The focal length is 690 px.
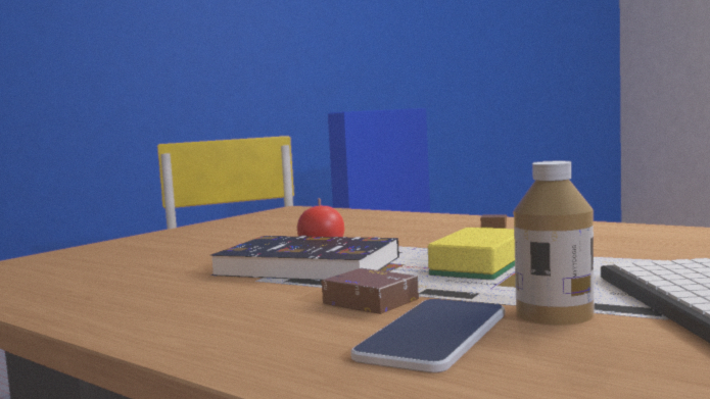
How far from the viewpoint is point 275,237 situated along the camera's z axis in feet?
2.963

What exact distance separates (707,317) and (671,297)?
0.058 metres

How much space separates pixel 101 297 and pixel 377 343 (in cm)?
36.0

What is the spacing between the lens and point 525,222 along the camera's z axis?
0.563 metres

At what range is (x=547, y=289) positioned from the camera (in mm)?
558

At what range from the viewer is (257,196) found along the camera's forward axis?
7.317 feet

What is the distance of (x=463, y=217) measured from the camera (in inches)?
45.30

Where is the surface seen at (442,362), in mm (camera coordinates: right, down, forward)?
(59, 110, 469)

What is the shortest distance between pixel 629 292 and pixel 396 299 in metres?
0.209

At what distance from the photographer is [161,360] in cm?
52.1

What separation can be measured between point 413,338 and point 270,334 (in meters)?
0.126

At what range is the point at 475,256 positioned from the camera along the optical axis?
2.365ft

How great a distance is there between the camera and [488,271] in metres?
0.716

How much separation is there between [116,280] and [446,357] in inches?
18.93

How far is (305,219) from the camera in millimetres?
905

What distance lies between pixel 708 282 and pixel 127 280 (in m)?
0.607

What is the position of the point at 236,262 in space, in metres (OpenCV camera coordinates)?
(-0.136, 0.073, 0.793)

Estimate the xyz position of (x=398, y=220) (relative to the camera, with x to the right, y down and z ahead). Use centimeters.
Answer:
(7.3, 3.6, 115.4)
